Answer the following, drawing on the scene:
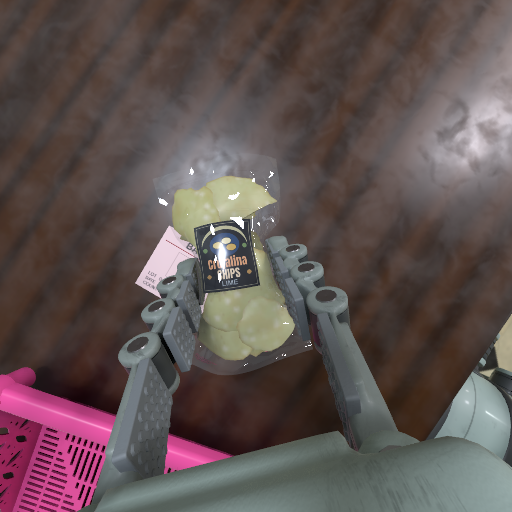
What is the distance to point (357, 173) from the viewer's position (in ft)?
0.935

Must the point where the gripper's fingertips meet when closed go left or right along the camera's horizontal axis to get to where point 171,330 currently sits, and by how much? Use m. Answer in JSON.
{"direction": "left", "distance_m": 0.021}

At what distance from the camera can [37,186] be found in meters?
0.282

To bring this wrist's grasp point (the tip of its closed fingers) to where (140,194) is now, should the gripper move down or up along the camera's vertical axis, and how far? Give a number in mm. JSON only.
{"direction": "up", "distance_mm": 82}

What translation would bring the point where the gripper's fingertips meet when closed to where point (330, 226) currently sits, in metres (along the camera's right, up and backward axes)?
(0.097, 0.046, -0.136)

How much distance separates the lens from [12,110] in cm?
28.1

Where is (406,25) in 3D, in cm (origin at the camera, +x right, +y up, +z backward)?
(17.2, 26.4, -28.5)

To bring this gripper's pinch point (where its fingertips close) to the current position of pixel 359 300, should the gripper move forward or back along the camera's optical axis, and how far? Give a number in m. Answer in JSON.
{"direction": "forward", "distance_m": 0.136}

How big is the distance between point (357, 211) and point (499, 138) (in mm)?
184

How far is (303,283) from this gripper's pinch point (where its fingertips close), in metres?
0.054

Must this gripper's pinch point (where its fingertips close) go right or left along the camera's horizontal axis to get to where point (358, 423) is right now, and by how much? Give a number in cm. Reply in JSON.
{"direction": "right", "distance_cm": 3.6}

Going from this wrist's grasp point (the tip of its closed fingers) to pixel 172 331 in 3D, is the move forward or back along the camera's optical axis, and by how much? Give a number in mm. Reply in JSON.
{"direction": "back", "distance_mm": 51}

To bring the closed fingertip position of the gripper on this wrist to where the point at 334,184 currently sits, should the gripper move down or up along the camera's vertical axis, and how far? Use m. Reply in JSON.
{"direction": "up", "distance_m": 0.094}

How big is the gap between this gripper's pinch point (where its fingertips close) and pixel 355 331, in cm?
20.0

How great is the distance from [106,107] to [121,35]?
83 mm

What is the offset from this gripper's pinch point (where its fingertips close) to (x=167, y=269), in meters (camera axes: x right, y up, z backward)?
(-0.089, -0.003, -0.134)

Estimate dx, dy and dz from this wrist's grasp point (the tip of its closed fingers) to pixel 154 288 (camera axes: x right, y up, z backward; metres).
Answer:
(-0.103, -0.025, -0.134)

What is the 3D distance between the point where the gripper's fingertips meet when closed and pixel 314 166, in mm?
194

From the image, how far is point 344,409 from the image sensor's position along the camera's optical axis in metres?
0.062

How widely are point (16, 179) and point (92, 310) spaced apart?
0.561 feet
